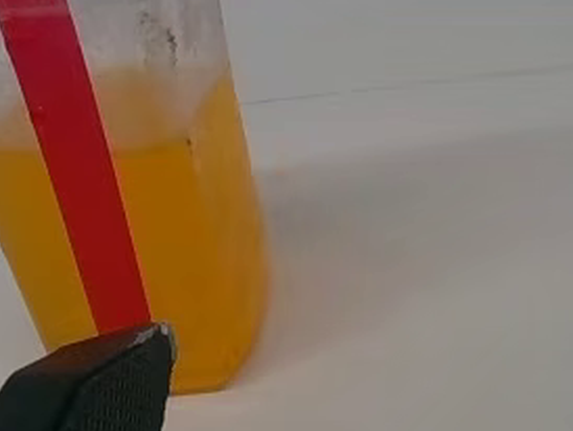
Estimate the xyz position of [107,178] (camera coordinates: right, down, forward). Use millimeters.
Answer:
(-32, -6, 157)

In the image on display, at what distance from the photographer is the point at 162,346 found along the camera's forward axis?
10.1cm

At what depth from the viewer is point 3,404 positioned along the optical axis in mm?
75

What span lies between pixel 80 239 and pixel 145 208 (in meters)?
0.014

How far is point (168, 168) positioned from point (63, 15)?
33mm

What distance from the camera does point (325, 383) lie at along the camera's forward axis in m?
0.185

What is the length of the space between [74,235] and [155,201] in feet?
0.055

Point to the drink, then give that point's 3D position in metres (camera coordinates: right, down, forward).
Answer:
[136, 224], at (-0.028, 0.002, 0.163)

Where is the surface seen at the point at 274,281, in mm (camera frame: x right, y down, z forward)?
(-3, 18, 218)

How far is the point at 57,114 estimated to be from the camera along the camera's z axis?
5.95 inches

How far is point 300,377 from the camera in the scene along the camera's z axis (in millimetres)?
188

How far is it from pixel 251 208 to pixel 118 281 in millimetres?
42

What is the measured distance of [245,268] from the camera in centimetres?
19.1

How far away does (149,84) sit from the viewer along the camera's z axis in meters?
0.152

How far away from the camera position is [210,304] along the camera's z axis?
0.175m
